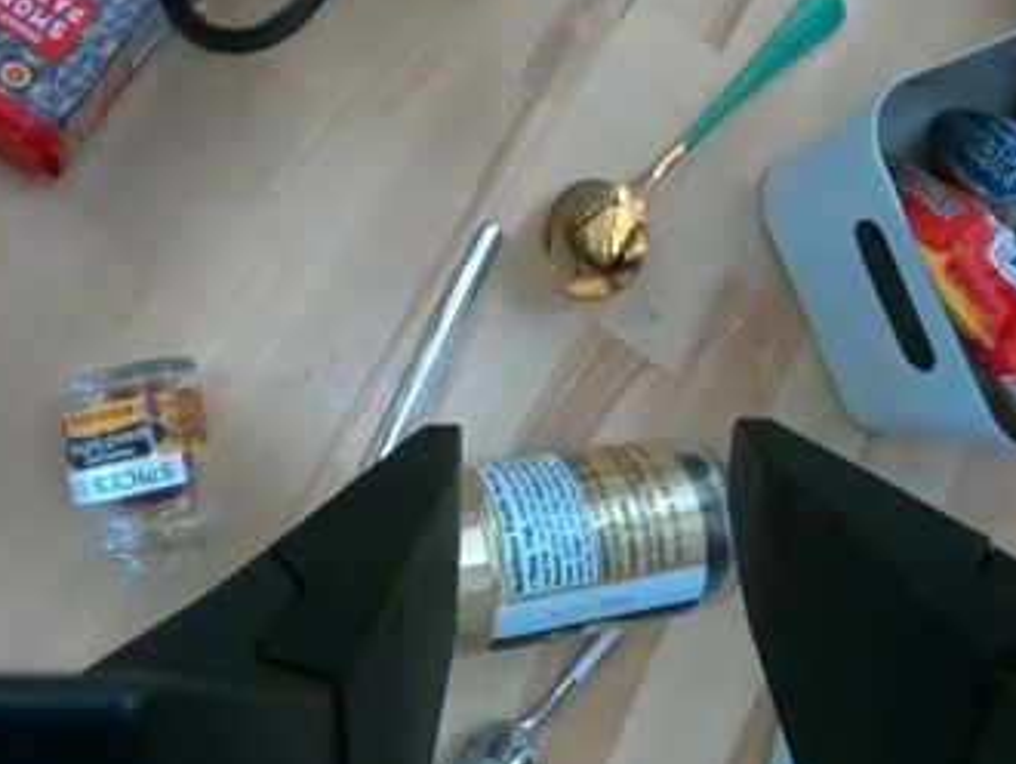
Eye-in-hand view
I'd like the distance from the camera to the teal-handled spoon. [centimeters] 35.1 cm
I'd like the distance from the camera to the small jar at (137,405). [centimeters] 28.1 cm
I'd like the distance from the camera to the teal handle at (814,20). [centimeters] 42.8 cm
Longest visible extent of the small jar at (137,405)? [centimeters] 5.9 cm
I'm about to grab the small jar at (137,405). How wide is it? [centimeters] 3.7 cm
